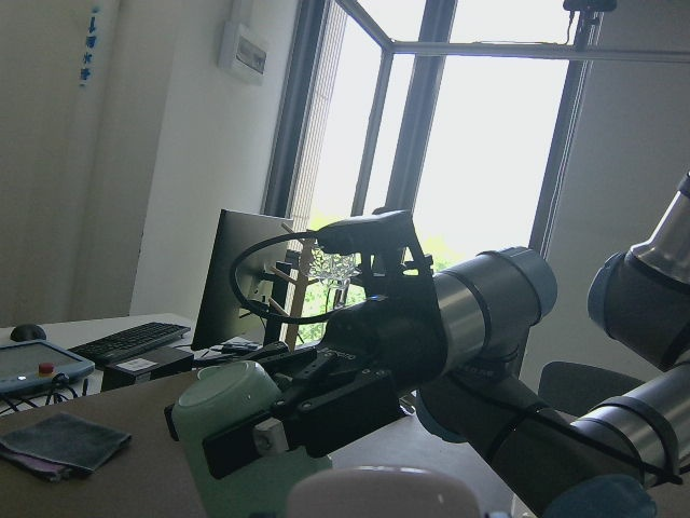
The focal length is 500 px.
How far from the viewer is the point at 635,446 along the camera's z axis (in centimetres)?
40.0

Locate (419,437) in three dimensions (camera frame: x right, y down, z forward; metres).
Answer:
(0.139, 0.328, 0.937)

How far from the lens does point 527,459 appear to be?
0.399 metres

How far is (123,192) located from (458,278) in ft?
7.926

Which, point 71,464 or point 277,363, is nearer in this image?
point 277,363

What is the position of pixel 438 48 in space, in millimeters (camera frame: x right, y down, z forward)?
(266, -613, 1437)

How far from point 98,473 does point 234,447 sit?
0.469 metres

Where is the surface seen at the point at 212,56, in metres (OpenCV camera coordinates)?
(-0.685, -1.059, 2.588)

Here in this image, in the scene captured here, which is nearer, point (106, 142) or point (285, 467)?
point (285, 467)

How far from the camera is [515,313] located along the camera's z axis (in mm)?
414

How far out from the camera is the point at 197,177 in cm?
271.7

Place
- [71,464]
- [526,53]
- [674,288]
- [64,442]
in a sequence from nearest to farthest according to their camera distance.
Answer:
[674,288] < [71,464] < [64,442] < [526,53]

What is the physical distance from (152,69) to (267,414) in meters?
2.499

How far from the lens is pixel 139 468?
0.652 metres

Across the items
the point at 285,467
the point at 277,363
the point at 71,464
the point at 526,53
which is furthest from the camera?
the point at 526,53

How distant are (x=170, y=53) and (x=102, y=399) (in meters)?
1.988

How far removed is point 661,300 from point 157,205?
237.2cm

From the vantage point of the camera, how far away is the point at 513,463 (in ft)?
1.338

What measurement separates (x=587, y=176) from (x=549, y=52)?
1054 mm

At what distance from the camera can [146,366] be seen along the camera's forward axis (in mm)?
1123

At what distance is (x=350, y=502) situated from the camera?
0.162 m

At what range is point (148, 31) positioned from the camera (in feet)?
7.834

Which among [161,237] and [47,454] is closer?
[47,454]
